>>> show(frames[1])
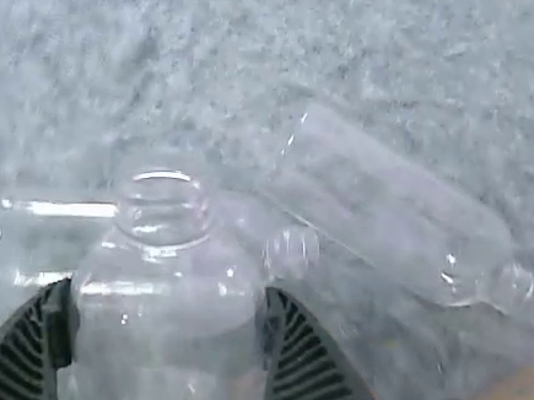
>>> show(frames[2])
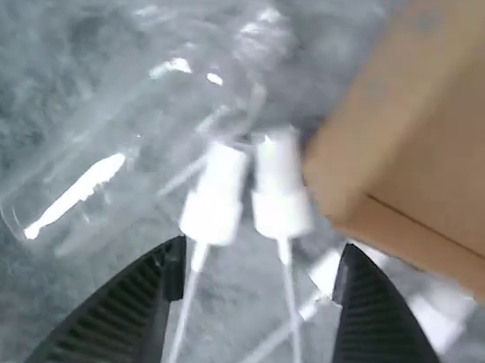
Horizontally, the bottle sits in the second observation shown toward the left.
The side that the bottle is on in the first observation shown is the right.
